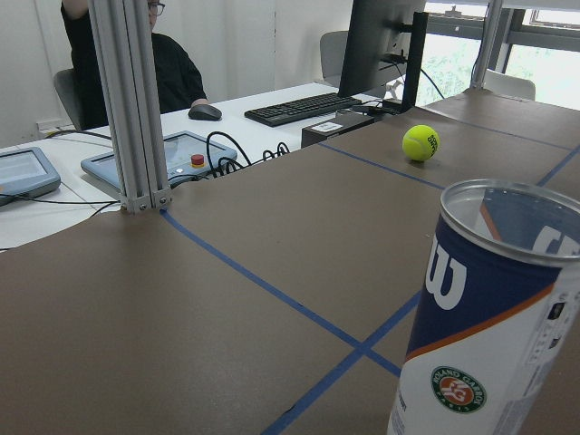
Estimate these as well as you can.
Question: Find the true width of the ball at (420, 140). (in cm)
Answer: approx. 6.6 cm

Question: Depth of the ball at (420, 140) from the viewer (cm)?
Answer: approx. 78.5 cm

